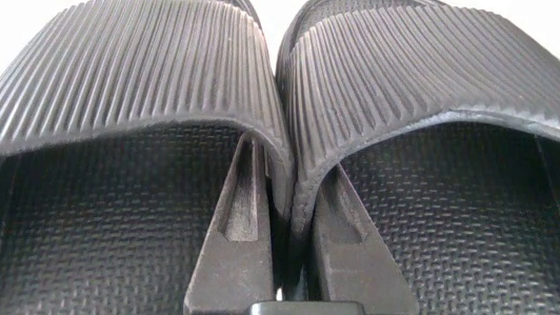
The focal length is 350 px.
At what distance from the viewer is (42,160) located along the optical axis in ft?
0.353

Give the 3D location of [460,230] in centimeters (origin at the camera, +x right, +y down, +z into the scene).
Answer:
(5.7, 2.3, 11.3)

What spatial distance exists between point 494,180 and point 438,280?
43 mm

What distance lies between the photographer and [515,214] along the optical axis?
0.117 meters

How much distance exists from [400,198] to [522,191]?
4.2 cm

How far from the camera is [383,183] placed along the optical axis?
119 millimetres

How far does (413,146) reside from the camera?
125 mm

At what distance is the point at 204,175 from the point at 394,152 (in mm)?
66

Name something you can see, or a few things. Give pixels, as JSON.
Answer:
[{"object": "black slippers", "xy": [164, 91]}]

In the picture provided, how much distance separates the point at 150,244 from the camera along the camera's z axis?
0.101 meters

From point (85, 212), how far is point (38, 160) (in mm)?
25

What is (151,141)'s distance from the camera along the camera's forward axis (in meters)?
0.117

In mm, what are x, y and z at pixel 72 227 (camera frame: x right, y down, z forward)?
(-63, 21, 100)

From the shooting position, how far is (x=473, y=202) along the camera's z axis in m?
0.118

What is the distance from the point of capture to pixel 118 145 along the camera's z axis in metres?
0.116
